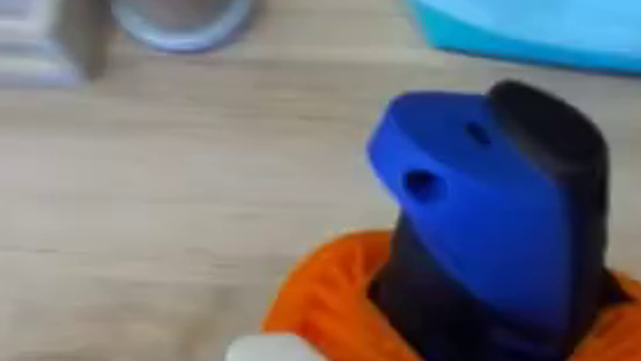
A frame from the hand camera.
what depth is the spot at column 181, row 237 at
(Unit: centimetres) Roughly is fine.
About 48 cm.

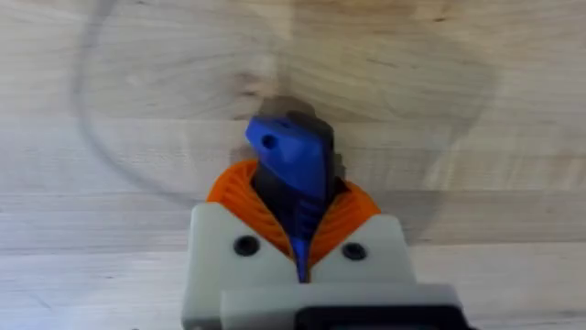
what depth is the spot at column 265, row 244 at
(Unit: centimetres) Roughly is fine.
About 14 cm.

